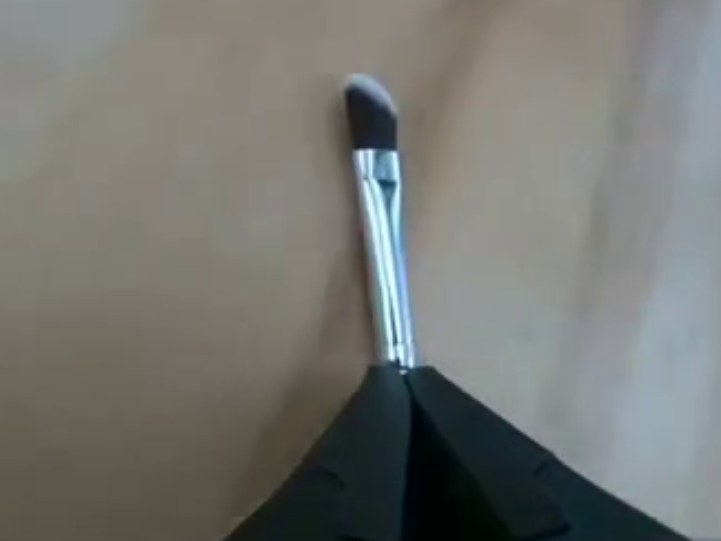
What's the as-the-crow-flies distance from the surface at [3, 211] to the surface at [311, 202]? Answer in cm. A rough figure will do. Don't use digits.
four centimetres
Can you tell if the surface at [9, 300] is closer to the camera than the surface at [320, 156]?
yes
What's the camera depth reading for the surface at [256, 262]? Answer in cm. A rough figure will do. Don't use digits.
ten centimetres
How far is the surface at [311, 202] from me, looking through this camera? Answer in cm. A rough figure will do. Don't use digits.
eleven centimetres
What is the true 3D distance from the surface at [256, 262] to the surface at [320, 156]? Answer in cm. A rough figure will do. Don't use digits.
two centimetres
